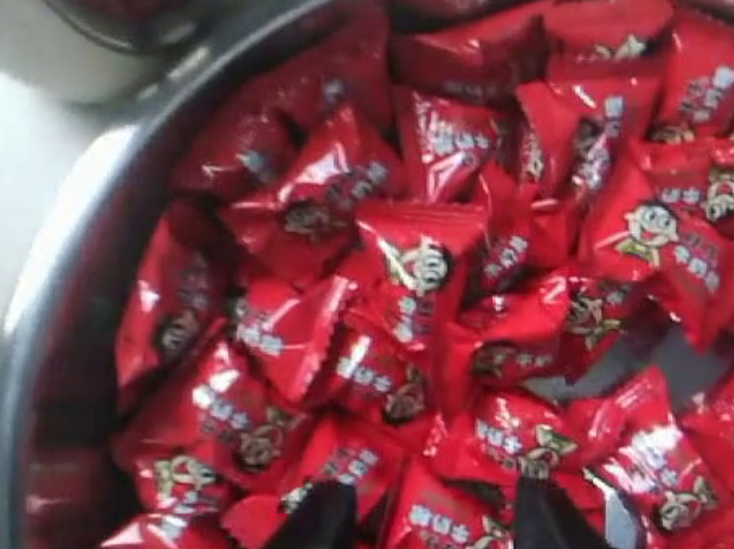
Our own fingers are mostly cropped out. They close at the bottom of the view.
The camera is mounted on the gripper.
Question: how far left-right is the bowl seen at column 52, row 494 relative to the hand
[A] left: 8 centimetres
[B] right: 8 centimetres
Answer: A

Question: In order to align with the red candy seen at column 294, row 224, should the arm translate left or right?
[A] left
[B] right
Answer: A

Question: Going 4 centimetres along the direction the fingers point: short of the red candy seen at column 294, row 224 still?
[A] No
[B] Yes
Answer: B

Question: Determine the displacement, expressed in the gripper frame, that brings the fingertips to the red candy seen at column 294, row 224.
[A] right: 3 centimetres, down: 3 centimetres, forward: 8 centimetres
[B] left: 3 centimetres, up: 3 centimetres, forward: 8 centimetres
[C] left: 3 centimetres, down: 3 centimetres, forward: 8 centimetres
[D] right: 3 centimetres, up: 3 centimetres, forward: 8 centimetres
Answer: B

